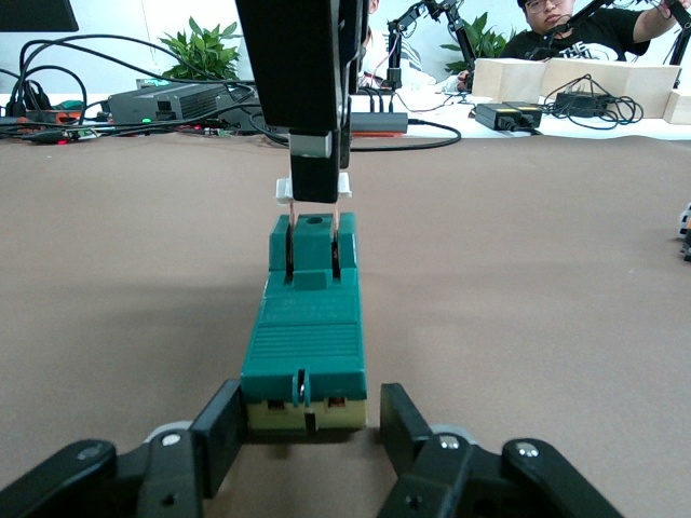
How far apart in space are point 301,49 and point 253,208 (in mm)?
229

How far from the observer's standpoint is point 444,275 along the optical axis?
25.3cm

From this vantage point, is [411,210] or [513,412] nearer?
[513,412]

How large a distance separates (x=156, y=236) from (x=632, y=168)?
48.7 centimetres

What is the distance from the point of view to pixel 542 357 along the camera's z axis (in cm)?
18.7

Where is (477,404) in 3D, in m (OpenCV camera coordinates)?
(0.051, 0.055, 0.163)

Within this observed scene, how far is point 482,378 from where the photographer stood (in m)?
0.18

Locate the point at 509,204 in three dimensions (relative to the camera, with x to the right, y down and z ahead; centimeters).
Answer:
(13.9, -5.1, 36.2)

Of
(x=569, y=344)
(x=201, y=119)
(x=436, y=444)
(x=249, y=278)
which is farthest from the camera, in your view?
(x=201, y=119)

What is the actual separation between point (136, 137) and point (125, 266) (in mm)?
441

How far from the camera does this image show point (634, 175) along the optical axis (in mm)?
437

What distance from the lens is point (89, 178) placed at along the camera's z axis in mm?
442

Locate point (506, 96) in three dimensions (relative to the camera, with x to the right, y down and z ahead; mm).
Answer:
(374, -395, 982)

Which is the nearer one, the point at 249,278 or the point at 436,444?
the point at 436,444

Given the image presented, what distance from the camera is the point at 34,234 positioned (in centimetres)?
31.3

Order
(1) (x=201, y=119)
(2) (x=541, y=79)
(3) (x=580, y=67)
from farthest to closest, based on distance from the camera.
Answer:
(2) (x=541, y=79) → (3) (x=580, y=67) → (1) (x=201, y=119)

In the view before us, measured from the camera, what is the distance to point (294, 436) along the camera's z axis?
151 millimetres

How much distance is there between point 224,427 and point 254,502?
0.03m

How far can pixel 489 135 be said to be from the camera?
65.0cm

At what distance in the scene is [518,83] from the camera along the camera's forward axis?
3.190 feet

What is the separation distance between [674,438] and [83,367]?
0.24 meters

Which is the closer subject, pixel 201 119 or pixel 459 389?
pixel 459 389

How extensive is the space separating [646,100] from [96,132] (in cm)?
96.4
